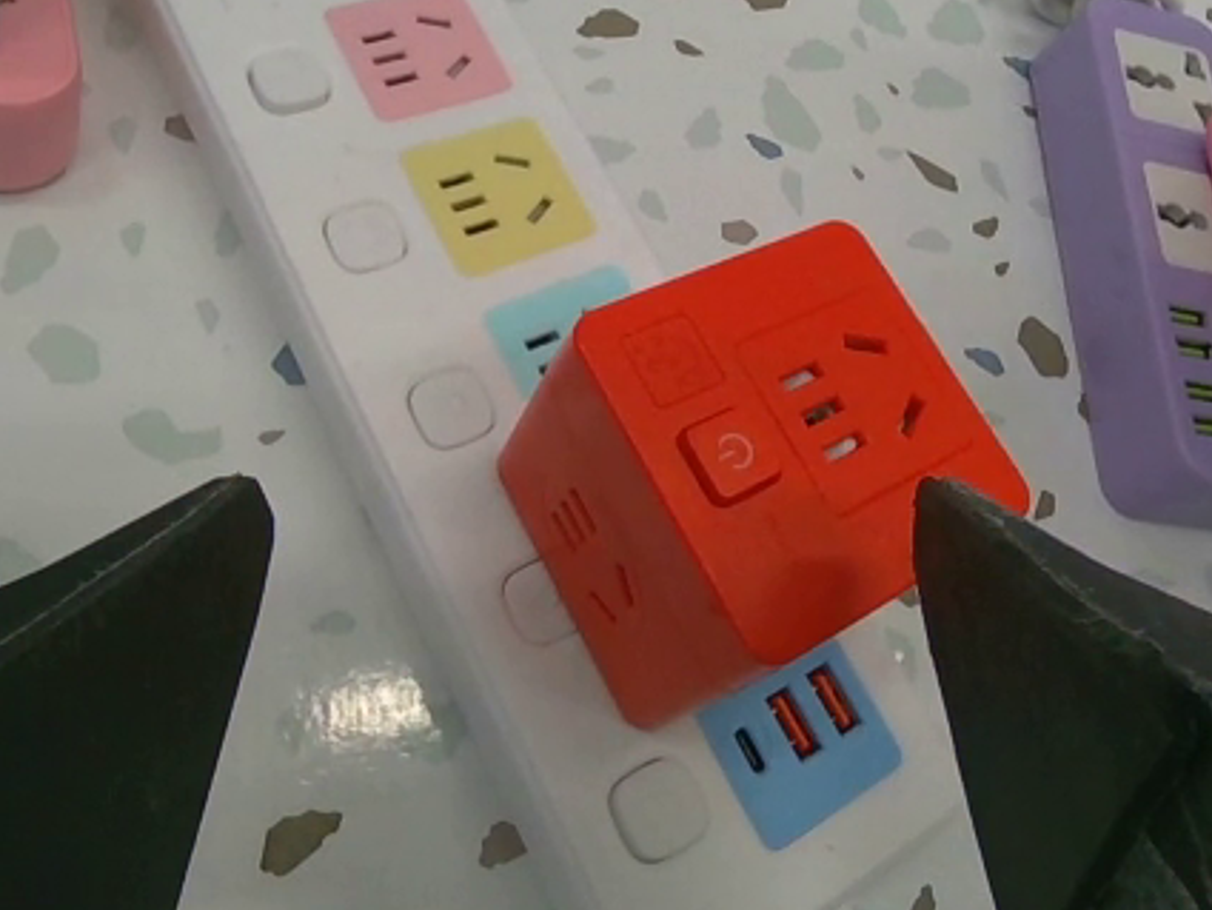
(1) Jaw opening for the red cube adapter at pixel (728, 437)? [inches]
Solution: 3.1
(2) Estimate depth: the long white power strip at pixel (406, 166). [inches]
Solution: 9.5
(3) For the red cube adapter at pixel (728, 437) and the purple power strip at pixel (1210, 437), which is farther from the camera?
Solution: purple power strip
